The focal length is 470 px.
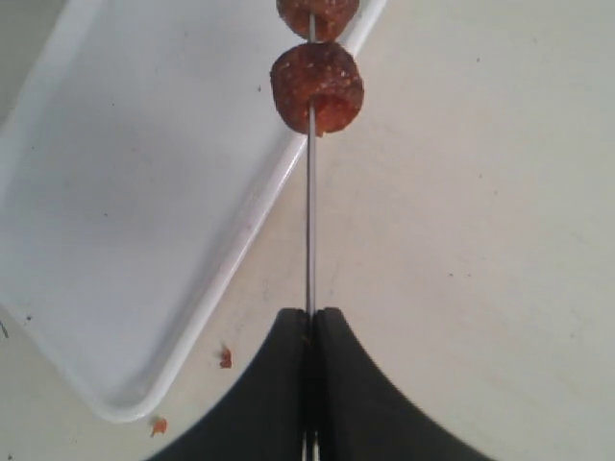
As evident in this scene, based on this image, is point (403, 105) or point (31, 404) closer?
point (403, 105)

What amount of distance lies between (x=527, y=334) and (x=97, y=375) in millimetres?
198

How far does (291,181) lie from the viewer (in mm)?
211

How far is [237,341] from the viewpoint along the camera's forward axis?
0.210 metres

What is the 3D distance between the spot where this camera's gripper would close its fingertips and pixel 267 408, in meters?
0.047

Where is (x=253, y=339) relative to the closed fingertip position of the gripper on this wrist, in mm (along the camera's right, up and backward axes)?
(-24, -22, -87)

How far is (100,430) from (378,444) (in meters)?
0.217

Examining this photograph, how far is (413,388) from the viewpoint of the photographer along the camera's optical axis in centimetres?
17.5

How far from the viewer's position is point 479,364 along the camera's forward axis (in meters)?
0.167

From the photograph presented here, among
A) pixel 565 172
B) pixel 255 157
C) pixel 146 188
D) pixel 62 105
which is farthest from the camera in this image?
pixel 62 105

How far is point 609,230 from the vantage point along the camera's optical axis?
0.157 meters

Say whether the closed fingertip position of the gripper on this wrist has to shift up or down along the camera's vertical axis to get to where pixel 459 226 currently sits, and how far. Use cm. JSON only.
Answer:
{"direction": "up", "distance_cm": 2.8}

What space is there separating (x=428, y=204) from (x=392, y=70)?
0.060 metres

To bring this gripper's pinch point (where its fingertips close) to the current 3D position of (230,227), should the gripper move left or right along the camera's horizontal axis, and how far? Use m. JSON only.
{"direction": "left", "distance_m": 0.037}

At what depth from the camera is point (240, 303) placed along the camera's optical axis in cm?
21.2

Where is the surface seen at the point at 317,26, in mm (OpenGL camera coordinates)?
(3, 50, -127)

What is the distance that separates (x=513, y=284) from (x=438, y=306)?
2.7cm

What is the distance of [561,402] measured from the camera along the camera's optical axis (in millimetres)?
155

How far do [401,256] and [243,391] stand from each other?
0.116 m

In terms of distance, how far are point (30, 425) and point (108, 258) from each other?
0.101 metres

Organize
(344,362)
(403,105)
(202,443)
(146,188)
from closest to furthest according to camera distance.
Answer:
(202,443) → (344,362) → (403,105) → (146,188)

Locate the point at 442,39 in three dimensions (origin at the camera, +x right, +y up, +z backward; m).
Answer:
(0.056, 0.070, -0.194)

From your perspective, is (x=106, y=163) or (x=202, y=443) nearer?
(x=202, y=443)

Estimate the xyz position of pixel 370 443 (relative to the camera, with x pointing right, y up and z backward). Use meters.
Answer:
(0.009, -0.031, -0.064)

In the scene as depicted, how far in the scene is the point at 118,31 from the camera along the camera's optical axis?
0.275 meters

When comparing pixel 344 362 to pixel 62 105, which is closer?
pixel 344 362

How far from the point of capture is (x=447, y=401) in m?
0.169
